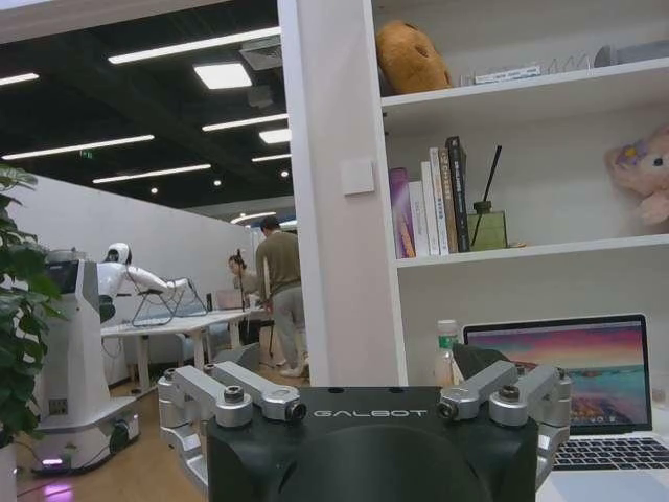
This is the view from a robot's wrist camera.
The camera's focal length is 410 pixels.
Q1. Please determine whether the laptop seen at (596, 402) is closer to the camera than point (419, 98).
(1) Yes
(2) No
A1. 1

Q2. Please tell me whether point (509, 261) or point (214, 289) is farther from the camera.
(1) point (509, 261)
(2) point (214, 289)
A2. 2

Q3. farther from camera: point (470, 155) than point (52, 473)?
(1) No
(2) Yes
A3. 1

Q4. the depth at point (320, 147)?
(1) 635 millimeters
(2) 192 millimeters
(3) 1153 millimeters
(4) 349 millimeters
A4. 3

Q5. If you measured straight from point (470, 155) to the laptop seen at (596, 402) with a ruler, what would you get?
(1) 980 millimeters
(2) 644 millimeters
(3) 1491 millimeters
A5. 2

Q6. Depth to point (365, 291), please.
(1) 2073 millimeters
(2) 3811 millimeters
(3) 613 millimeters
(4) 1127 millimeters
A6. 4

